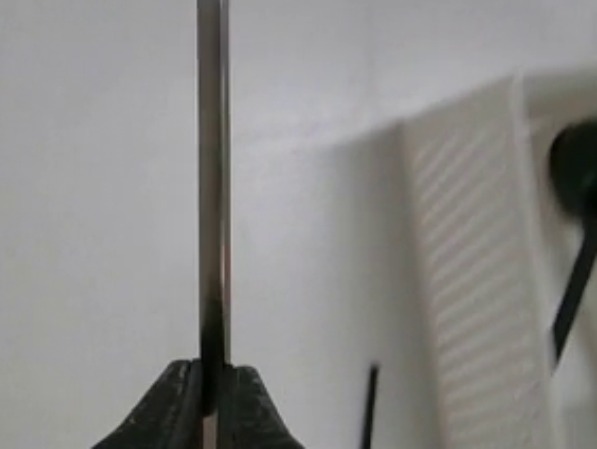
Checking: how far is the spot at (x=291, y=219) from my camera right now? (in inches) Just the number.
14.8
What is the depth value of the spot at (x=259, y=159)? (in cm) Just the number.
37.3
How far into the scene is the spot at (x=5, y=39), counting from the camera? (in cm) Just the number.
34.5
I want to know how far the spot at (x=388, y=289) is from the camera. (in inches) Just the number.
15.2
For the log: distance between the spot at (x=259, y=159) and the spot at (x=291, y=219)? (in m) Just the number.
0.030
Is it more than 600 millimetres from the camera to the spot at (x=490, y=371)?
No
